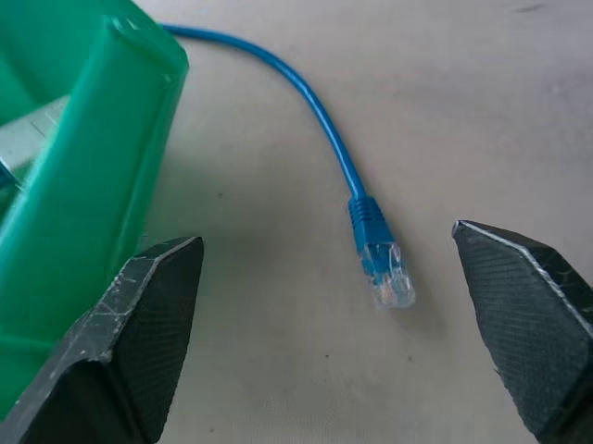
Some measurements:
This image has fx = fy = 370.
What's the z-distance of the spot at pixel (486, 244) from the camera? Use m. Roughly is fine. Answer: 0.08 m
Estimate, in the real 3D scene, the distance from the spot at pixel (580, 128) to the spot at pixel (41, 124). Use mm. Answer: 212 mm
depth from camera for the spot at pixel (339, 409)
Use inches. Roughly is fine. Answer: 4 in
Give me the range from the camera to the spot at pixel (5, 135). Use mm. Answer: 114 mm
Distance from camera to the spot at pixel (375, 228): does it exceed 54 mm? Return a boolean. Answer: True
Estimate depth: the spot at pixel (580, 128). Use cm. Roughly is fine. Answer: 16 cm
